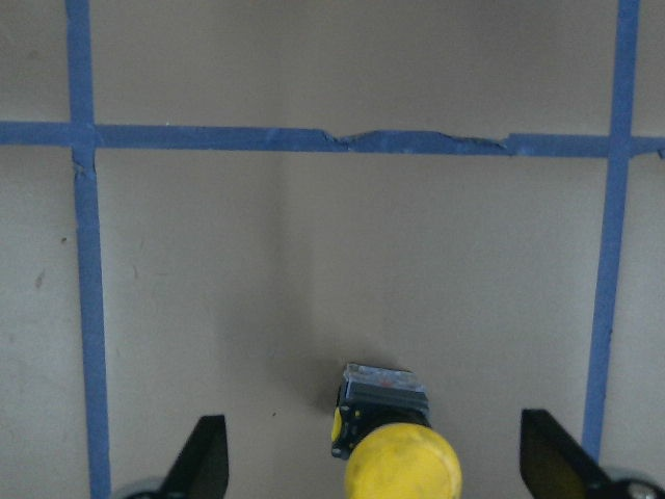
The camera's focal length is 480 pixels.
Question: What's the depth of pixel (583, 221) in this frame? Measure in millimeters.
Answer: 219 mm.

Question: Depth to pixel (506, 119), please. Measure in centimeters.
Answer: 21.2 cm.

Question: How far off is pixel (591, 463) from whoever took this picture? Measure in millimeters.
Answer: The depth is 113 mm.

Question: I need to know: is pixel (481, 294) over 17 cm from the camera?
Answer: Yes

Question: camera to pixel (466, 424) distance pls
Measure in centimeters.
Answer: The camera is 23.1 cm from pixel (466, 424).

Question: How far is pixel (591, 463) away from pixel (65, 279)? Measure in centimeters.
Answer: I get 21.0 cm.

